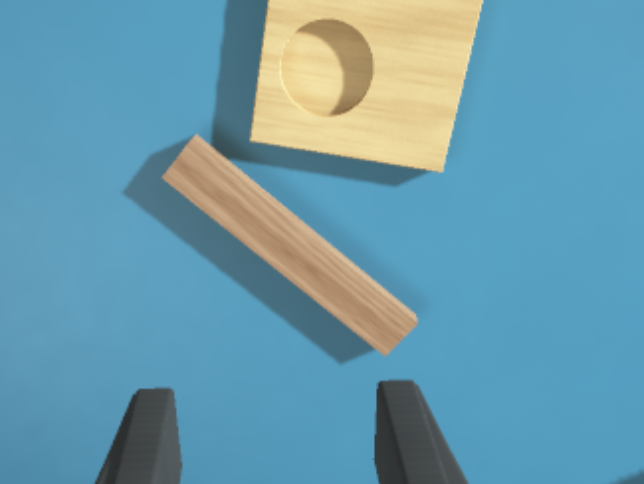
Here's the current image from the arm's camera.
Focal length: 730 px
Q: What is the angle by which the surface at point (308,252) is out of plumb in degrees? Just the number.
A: 89
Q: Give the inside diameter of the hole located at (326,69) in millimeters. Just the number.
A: 36
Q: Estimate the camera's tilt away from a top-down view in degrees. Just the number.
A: 18
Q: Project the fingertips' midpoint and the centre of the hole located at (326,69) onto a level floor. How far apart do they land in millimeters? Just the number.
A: 67
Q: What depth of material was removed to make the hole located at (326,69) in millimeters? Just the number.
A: 6
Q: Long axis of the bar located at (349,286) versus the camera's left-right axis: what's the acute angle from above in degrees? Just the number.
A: 40
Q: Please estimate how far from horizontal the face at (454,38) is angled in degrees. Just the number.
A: 0
